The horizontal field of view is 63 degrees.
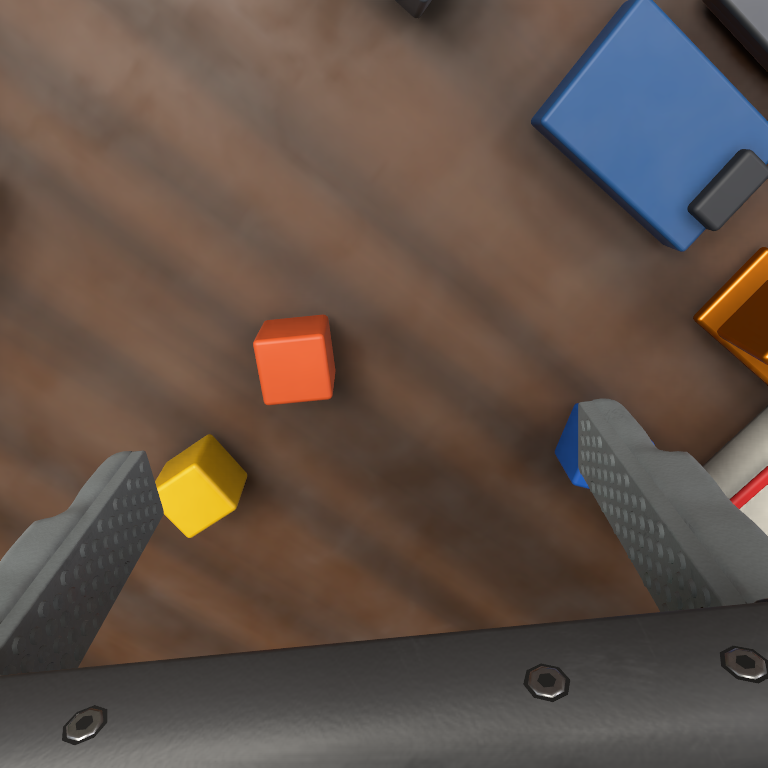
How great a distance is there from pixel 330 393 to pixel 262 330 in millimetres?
38

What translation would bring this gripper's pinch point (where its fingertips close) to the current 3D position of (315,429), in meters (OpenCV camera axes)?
(-0.026, 0.001, 0.125)

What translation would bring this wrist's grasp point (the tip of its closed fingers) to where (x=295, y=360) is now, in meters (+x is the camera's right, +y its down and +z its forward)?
(-0.029, -0.029, 0.080)

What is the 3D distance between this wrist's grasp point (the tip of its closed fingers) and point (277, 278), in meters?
0.123

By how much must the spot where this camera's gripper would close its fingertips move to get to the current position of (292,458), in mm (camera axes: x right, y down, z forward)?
(-38, 15, 131)

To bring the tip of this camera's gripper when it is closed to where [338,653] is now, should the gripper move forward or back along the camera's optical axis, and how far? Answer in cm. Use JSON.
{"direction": "back", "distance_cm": 9.0}

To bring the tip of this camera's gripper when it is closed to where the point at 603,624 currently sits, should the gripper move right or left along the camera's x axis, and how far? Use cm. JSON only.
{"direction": "right", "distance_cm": 3.1}

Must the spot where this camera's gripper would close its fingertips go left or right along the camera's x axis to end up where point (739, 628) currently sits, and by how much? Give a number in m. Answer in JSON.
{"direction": "right", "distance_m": 0.045}

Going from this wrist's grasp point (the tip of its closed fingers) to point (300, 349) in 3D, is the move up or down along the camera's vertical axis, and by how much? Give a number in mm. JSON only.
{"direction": "up", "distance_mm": 33}

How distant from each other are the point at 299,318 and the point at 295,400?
0.037 metres

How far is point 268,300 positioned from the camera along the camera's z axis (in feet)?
0.869

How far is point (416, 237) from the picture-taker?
0.257 m

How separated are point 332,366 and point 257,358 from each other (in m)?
0.034

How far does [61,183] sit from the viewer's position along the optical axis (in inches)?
9.64

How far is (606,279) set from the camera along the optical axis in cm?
26.6

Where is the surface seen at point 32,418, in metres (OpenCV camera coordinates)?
(-0.159, 0.016, 0.283)

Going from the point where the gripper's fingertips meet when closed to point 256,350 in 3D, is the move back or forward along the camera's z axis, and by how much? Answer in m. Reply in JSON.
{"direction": "forward", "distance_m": 0.078}

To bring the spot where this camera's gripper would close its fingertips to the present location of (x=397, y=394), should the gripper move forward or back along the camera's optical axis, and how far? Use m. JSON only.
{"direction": "forward", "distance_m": 0.120}

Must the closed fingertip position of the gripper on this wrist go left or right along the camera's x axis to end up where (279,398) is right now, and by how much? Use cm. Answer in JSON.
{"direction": "left", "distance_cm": 3.6}

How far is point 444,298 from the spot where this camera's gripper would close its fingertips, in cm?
12.2
